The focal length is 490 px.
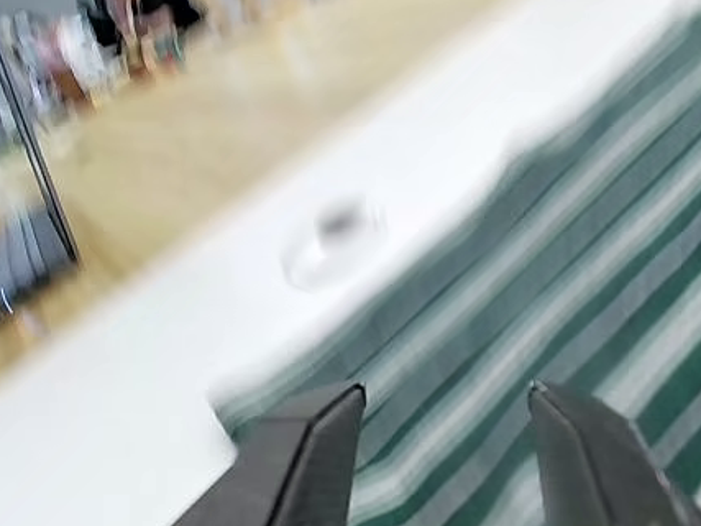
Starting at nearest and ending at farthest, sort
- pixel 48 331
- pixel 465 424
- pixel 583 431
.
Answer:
pixel 583 431
pixel 465 424
pixel 48 331

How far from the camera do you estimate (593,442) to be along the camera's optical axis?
6.4cm

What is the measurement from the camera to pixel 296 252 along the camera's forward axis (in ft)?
0.97

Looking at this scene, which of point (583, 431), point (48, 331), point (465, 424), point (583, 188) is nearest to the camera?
point (583, 431)

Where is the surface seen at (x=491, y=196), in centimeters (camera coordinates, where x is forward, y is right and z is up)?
(25.3, 7.2, 3.4)

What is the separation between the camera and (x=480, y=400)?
0.16 meters

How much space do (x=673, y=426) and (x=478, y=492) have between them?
60mm

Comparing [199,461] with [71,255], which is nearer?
[199,461]

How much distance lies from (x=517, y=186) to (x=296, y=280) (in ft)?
0.41

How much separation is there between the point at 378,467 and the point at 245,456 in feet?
0.33

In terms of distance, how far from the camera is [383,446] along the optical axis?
0.17 metres

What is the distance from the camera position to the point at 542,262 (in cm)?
20.0

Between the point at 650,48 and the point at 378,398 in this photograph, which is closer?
the point at 378,398

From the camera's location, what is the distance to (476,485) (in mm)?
139

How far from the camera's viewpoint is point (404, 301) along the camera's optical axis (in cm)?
21.7

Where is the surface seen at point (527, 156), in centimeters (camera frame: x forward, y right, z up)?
(26.6, 9.5, 5.6)

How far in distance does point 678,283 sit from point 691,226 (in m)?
0.03

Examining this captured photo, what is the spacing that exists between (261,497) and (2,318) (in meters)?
0.45

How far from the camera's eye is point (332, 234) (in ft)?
0.96

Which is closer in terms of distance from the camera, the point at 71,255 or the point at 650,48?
the point at 650,48

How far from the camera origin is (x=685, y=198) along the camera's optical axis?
7.58 inches

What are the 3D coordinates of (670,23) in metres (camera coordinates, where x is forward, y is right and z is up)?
(0.317, 0.204, 0.152)
